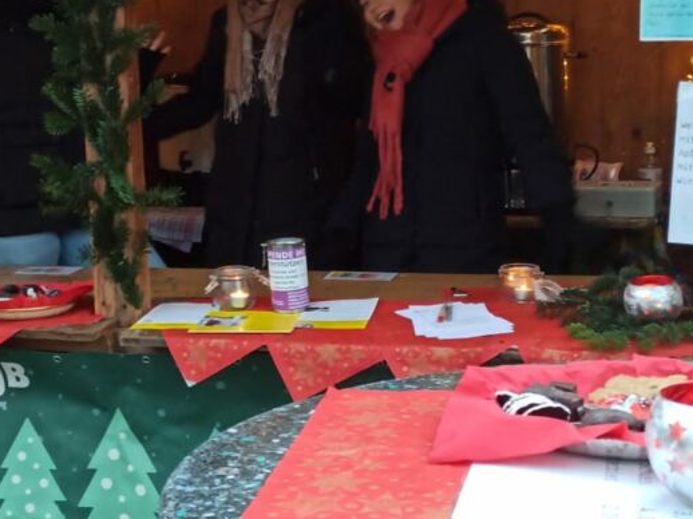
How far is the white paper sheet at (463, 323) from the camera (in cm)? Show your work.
Edge pixels: (411, 326), (512, 322)
Real size ~ 23.0 cm
Size in pixels = sqrt((512 - 411)**2 + (326 - 322)**2) = 101 px
Focal length ~ 1430 px
Distance = focal length * real size / size in pixels = 1430 * 23.0 / 101 = 325.6 cm
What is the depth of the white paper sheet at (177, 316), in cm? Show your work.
Edge pixels: (135, 322), (206, 322)
Real size ~ 17.5 cm
Size in pixels = 206 - 135 = 71 px
Distance = focal length * real size / size in pixels = 1430 * 17.5 / 71 = 352.5 cm
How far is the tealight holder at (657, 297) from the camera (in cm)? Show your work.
Edge pixels: (622, 298), (685, 298)
Real size ~ 13.5 cm
Size in pixels = 685 - 622 = 63 px
Distance = focal length * real size / size in pixels = 1430 * 13.5 / 63 = 306.4 cm
